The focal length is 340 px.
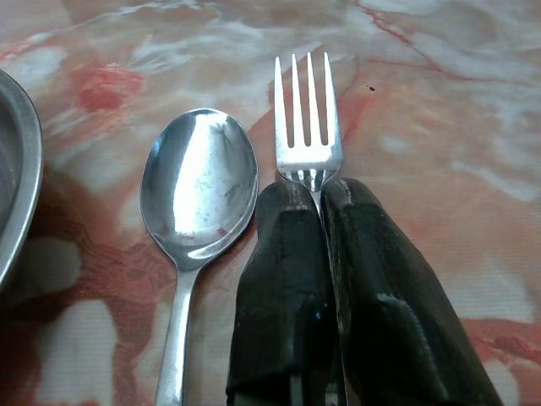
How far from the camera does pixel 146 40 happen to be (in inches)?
7.74

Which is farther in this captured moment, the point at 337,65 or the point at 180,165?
the point at 337,65

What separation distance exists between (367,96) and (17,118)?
0.134 metres

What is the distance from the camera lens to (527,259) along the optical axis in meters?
0.103

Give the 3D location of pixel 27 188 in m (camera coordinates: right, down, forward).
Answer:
(-0.060, -0.003, 0.083)

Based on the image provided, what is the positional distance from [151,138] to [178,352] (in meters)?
0.089

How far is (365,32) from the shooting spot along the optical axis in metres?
0.197

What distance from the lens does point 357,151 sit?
0.431 feet

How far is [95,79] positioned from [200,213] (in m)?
0.116

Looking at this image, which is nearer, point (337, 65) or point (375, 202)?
point (375, 202)

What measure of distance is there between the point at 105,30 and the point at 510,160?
0.226 m

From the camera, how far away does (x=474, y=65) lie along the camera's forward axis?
0.174 metres

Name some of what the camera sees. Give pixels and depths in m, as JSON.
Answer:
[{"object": "spoon", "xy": [199, 190], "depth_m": 0.104}, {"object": "fork", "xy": [311, 157], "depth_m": 0.131}]

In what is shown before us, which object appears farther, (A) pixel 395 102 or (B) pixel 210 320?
(A) pixel 395 102

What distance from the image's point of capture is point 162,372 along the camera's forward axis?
0.082 m

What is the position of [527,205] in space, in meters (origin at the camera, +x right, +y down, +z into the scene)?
(0.088, 0.002, 0.116)

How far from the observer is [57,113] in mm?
153

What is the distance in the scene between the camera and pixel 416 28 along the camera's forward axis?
200 mm
